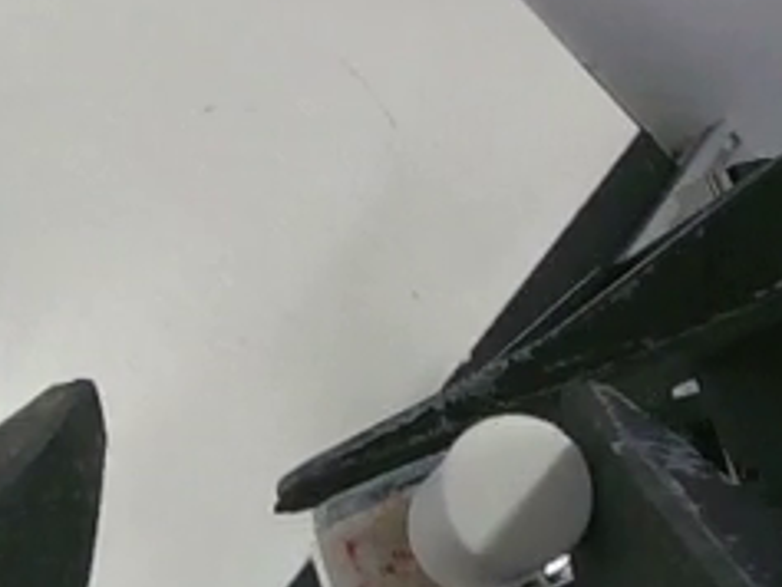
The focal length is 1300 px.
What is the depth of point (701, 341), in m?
0.16
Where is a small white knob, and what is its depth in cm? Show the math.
Position in the image: (503, 509)
Opposite edges: (446, 455), (548, 558)
Size in the image = √((548 - 446)² + (558 - 455)²) = 145 px
Real size ≈ 1.6 cm
Depth = focal length · real size / size in the image = 1300 · 1.6 / 145 = 14.3 cm
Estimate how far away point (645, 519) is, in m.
0.11
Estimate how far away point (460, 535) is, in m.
0.15
